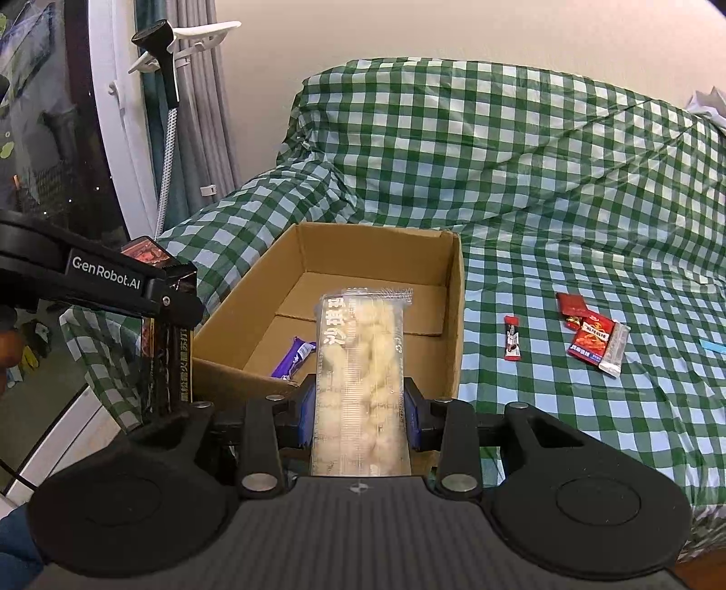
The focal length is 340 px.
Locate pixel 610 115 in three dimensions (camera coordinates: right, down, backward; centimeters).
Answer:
(58.8, -44.5, -54.2)

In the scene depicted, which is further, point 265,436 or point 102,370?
point 102,370

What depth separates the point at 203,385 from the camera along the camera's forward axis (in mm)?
328

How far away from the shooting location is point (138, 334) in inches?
13.20

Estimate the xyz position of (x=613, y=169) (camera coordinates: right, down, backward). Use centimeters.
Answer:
(58.9, -31.3, -58.1)

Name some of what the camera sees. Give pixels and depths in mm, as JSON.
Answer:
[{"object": "purple wrapped candy", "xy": [295, 356], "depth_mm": 421}, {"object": "small red stick sachet", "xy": [512, 338], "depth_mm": 492}, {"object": "green-and-white checked sofa cover", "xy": [545, 182], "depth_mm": 650}]

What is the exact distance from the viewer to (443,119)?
687 millimetres

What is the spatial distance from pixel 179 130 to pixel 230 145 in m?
0.309

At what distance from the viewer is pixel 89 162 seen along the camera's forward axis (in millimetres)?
833

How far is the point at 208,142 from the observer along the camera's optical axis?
3.050 feet

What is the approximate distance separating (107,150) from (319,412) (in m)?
1.220

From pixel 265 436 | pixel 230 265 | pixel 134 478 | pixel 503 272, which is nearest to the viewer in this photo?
pixel 134 478

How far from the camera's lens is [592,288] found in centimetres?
57.5

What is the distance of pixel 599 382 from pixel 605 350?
73 mm

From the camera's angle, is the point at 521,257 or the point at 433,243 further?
the point at 521,257

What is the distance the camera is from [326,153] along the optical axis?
798 millimetres

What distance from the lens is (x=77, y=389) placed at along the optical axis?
840mm

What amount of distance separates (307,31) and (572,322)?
1031 millimetres
